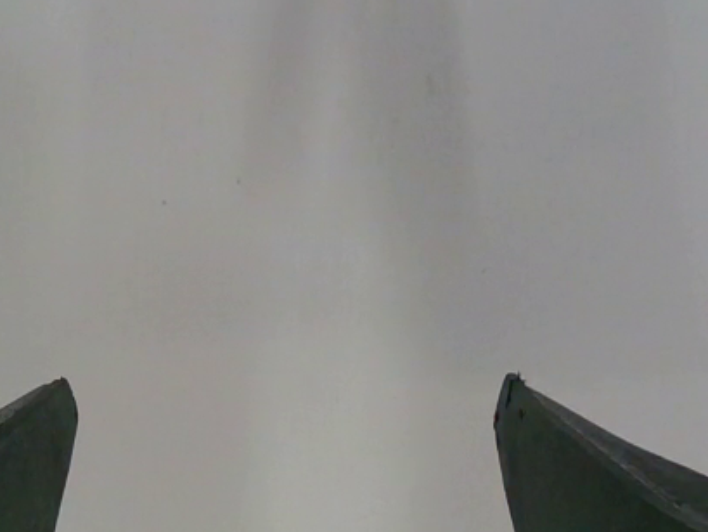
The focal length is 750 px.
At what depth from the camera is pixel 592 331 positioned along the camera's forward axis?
26.1 cm

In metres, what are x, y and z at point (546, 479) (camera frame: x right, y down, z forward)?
(0.031, 0.035, 0.122)

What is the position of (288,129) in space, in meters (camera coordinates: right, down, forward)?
(-0.026, -0.052, 0.293)

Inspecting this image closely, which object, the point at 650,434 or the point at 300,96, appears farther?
the point at 300,96

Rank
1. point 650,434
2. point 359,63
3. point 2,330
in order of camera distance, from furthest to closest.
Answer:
point 359,63
point 2,330
point 650,434

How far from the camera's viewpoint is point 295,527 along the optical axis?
0.811 ft

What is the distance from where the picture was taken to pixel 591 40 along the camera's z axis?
0.29 metres

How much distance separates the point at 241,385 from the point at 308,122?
0.343 ft

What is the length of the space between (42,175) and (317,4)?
131 mm

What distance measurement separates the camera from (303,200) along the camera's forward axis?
0.929 feet

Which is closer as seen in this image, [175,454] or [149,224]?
[175,454]

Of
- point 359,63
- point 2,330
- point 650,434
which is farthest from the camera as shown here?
point 359,63

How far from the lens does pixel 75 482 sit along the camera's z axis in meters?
0.26

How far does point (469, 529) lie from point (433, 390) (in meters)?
0.05

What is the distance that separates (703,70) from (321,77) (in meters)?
0.14

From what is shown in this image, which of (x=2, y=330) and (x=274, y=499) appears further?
(x=2, y=330)

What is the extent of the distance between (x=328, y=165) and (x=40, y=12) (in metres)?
0.15

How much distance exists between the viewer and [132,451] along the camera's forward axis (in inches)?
10.20

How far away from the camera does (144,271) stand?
0.916 ft

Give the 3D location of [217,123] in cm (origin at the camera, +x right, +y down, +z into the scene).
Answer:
(-5.5, -5.6, 29.6)

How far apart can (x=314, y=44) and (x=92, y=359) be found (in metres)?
0.15

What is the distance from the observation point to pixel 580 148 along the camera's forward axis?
0.923ft

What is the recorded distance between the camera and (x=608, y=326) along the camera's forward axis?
261 millimetres
